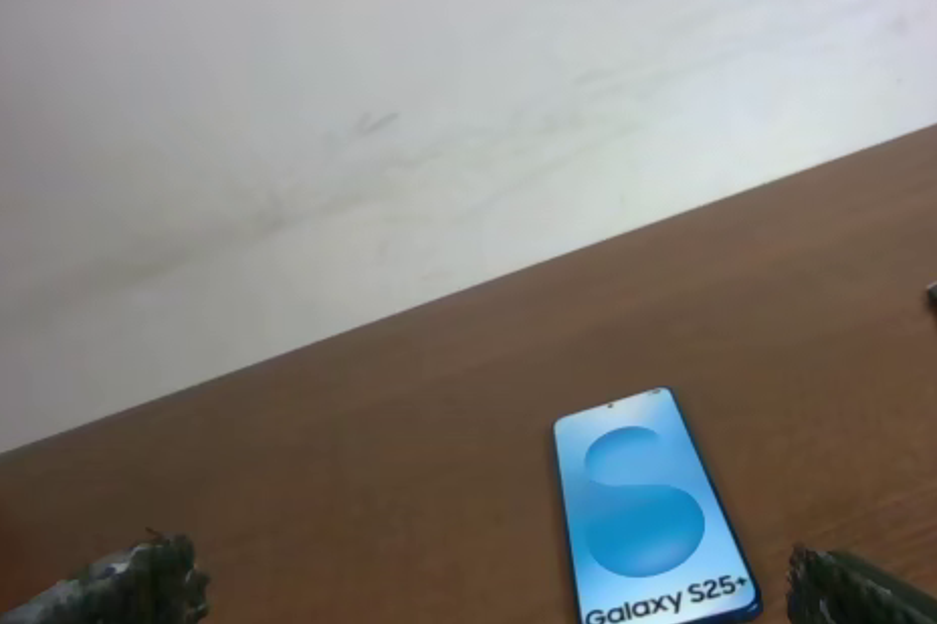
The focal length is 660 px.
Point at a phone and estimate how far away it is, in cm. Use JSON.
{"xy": [667, 588], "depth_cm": 28.1}
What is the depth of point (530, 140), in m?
0.58
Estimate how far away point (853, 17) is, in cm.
55.2
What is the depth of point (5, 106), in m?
0.53
